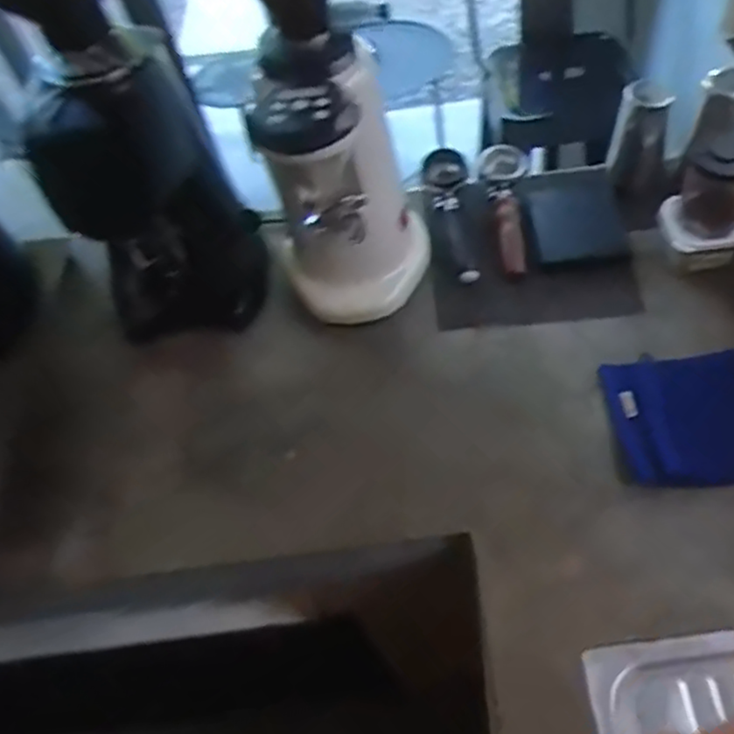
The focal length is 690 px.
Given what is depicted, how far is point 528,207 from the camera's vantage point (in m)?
1.078

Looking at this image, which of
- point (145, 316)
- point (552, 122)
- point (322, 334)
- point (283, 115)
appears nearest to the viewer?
point (283, 115)

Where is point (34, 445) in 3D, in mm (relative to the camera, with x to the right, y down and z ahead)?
(-498, 120, 1100)

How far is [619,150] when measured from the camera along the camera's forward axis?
1.056 metres

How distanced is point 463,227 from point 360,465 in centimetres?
41.7

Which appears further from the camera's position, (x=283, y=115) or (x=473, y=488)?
(x=473, y=488)

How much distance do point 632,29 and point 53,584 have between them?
1596mm

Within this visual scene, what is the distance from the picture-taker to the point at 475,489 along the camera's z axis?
33.57 inches

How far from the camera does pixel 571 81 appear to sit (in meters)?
1.622

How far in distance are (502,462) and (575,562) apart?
0.152 metres

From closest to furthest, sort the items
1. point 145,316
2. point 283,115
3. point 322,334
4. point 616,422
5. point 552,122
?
point 283,115
point 616,422
point 322,334
point 145,316
point 552,122

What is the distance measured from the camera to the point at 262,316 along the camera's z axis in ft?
3.455

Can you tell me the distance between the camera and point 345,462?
871 millimetres

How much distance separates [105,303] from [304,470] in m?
0.415

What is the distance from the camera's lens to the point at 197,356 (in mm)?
970

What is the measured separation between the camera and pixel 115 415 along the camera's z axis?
1.109 m

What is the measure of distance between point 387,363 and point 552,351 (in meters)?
0.217

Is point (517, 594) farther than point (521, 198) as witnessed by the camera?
No

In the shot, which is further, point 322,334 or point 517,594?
point 322,334

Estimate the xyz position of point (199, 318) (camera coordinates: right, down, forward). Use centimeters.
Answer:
(-24.4, -7.1, 105.3)

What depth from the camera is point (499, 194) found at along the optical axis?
107.5 cm

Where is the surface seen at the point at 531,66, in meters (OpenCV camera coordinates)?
(0.379, -0.690, 1.587)

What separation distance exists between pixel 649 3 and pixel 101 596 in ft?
5.308
